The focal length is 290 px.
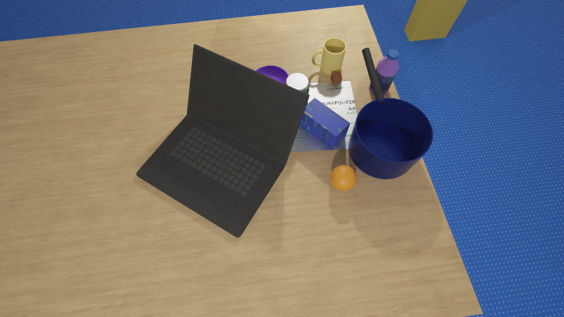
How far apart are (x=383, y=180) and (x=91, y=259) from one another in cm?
79.6

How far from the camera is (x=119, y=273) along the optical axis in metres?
0.727

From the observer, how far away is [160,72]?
3.338 feet

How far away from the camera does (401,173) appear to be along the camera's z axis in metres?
0.807

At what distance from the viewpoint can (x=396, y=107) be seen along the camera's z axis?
0.835 metres

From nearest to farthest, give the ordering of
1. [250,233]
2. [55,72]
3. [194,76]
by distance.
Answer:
1. [250,233]
2. [194,76]
3. [55,72]

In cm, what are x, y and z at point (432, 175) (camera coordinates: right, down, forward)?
(91.1, 10.5, 176.9)

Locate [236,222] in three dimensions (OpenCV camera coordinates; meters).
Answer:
(-0.120, 0.169, 0.767)

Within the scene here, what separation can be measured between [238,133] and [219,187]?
170mm

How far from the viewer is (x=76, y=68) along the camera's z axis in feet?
3.377

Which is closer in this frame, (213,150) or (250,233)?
(250,233)

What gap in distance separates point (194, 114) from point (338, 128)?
0.444 meters

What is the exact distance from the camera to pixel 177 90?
98.1 centimetres

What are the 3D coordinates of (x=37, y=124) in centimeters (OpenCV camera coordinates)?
(-77.4, -10.7, 92.7)

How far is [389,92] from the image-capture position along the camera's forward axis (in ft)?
3.166

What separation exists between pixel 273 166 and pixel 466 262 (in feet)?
4.371

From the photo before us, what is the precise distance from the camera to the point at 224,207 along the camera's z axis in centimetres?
78.6

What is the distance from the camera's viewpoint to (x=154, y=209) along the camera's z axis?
798mm

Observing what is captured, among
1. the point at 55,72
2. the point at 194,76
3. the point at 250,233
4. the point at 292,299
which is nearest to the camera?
the point at 292,299

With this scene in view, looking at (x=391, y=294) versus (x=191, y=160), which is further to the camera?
(x=191, y=160)

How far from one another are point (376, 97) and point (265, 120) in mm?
318

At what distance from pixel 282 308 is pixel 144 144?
2.006ft

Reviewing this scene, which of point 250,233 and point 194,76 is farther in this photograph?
point 194,76
